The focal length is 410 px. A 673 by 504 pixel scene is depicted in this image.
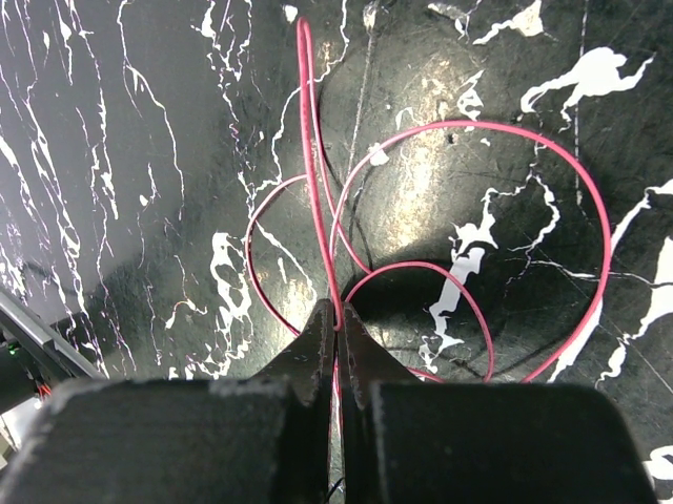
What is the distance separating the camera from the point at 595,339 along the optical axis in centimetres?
10.5

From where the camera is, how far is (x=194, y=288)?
207mm

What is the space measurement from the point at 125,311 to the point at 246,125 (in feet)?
0.593

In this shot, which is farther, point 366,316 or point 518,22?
point 366,316

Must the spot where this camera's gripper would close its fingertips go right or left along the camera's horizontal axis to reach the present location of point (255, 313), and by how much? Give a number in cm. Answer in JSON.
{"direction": "left", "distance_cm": 3.7}

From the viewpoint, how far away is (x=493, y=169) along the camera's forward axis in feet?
0.341

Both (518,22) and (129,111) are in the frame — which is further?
(129,111)

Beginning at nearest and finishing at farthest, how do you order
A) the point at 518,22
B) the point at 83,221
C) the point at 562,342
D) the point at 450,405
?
1. the point at 450,405
2. the point at 518,22
3. the point at 562,342
4. the point at 83,221

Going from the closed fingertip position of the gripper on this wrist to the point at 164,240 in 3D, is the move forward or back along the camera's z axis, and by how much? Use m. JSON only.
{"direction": "forward", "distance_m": 0.057}

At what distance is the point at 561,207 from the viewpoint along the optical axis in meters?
0.098

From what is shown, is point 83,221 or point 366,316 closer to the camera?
point 366,316

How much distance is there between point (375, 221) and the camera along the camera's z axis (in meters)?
0.130

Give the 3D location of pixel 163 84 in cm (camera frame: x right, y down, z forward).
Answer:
(-7.1, -6.9, 16.3)

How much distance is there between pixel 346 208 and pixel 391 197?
0.017 metres

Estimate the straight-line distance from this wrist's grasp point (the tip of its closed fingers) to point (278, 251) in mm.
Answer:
33

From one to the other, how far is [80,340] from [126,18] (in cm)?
28.2

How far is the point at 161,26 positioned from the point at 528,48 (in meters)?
0.131

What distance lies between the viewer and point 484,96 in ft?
0.324

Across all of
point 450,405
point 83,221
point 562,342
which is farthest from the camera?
point 83,221

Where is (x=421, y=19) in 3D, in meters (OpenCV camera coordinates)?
(0.020, -0.058, 0.100)

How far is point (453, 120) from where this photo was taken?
4.13 inches

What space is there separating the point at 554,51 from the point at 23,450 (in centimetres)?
10.8

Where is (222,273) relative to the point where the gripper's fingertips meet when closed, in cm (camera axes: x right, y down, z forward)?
(-5.2, -1.2, 3.9)

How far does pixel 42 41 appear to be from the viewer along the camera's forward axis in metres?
0.201

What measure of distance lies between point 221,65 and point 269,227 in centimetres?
5.9

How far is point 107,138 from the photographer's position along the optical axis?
0.660ft

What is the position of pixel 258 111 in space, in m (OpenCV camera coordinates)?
(-0.028, -0.050, 0.141)
